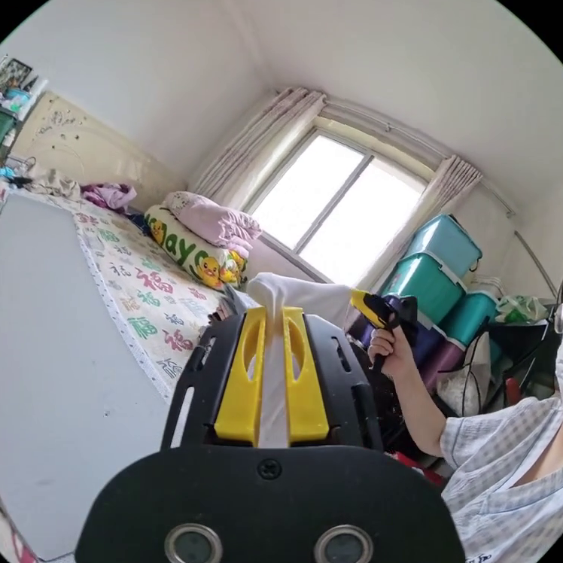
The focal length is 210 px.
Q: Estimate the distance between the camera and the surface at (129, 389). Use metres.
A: around 0.36 m
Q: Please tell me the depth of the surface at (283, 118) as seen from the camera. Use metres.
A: around 1.98 m
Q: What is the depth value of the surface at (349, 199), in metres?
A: around 2.01 m
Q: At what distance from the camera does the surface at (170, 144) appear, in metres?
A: around 1.85 m
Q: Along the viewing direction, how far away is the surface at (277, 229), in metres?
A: around 2.20 m
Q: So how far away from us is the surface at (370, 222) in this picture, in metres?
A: around 1.90 m
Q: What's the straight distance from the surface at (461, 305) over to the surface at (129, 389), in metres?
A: around 1.57 m
